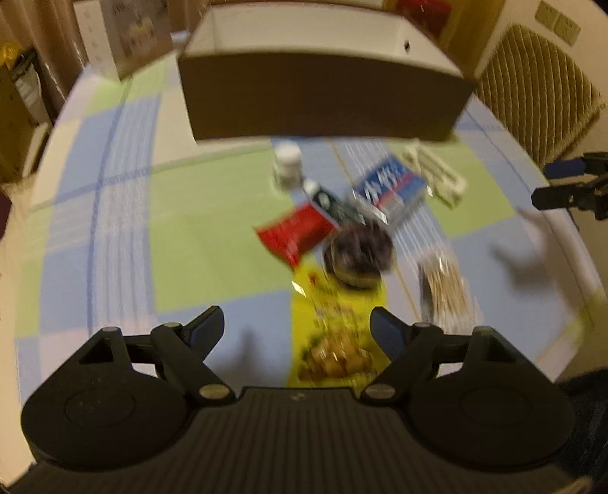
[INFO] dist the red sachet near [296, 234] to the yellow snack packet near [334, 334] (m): 0.09
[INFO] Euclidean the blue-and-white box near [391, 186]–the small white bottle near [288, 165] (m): 0.10
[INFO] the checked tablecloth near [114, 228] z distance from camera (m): 0.25
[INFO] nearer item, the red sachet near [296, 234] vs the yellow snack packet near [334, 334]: yellow snack packet
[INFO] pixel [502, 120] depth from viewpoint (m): 0.72
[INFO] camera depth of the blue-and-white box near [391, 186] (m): 0.26
